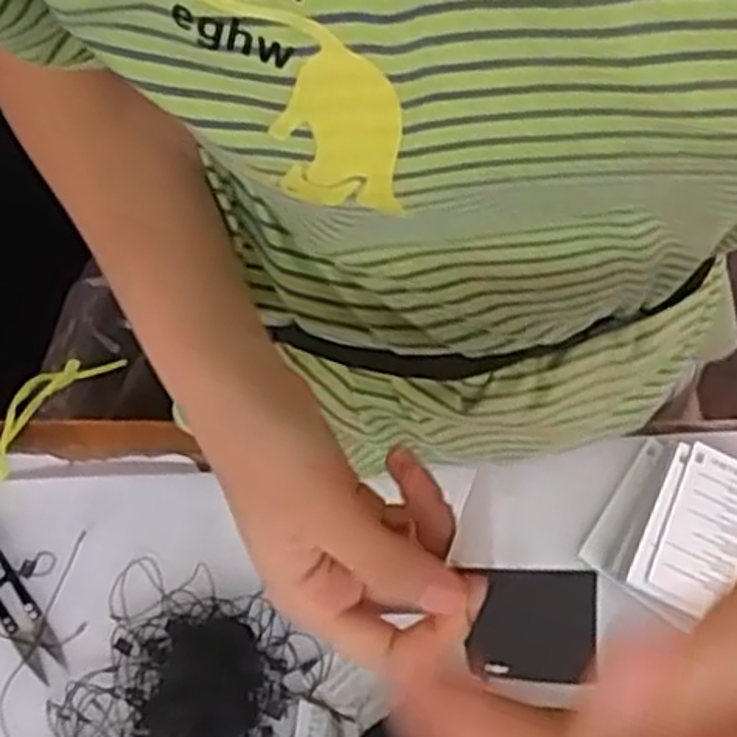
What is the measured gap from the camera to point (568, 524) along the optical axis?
60.2 cm

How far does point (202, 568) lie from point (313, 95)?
361mm

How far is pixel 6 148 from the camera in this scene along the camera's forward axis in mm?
1342

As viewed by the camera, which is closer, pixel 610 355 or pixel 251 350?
pixel 251 350

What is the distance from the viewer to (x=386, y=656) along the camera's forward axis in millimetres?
326

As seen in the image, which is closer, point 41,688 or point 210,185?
point 210,185

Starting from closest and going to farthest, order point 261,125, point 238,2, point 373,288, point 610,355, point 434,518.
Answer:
point 238,2
point 261,125
point 434,518
point 373,288
point 610,355

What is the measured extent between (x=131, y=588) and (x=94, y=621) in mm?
28

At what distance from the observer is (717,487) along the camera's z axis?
581mm

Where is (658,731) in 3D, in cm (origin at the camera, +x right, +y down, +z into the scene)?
(5.9, 7.4, 19.9)

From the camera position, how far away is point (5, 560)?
1.840ft

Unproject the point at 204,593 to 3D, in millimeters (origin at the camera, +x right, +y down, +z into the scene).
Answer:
(-95, 130, 558)

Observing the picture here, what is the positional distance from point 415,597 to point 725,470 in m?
0.333

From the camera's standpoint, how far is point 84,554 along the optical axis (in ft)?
1.857

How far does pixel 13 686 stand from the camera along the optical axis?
54.7 centimetres

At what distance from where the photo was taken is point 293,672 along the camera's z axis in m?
0.561

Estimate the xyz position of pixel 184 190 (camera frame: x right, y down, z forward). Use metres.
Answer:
(-0.075, -0.072, 0.392)

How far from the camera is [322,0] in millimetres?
242

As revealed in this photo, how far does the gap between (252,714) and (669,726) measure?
0.386 metres

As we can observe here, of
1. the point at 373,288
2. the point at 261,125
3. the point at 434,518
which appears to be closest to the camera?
the point at 261,125

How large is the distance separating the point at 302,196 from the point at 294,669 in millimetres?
352

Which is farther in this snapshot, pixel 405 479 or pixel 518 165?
pixel 405 479

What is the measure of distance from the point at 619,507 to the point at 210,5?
0.442m
